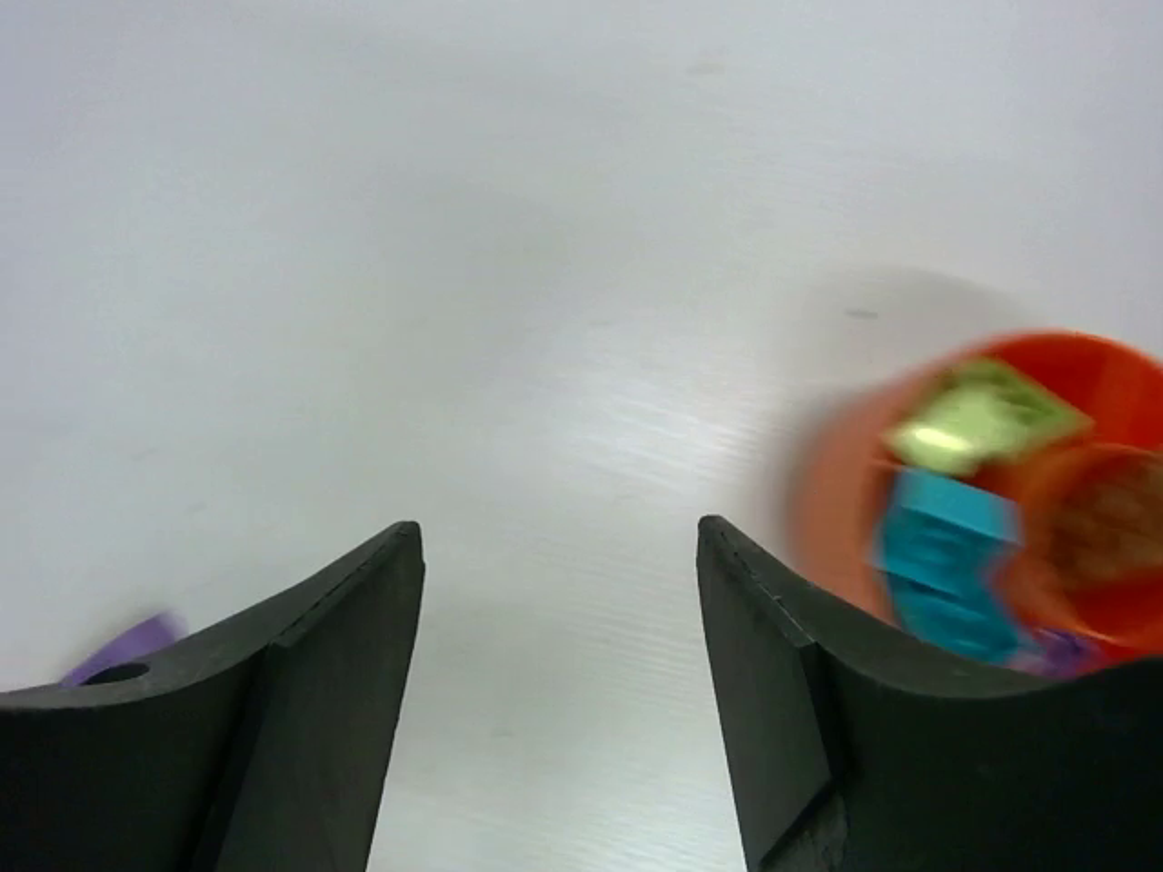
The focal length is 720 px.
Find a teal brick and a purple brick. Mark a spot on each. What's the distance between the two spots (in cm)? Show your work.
Teal brick: pixel (945, 535), depth ≈ 23.2 cm
Purple brick: pixel (129, 640), depth ≈ 31.2 cm
Offset across the image ≈ 32.2 cm
Depth offset = 31.2 - 23.2 = 8.0 cm
Distance = sqrt(offset across the image^2 + depth offset^2) = sqrt(32.2^2 + 8.0^2) = 33.2 cm
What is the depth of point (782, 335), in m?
0.347
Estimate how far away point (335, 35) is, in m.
0.347
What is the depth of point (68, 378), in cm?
32.4
